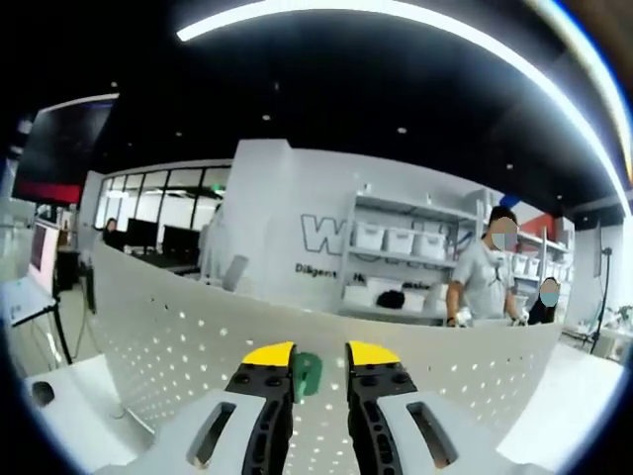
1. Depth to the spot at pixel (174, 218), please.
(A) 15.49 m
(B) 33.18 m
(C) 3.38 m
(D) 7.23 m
C
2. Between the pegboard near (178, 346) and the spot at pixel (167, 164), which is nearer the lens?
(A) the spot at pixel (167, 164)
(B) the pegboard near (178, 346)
B
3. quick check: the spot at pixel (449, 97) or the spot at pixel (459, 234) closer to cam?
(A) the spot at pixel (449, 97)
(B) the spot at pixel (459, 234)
A
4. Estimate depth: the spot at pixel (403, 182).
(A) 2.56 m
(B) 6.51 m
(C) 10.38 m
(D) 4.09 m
A
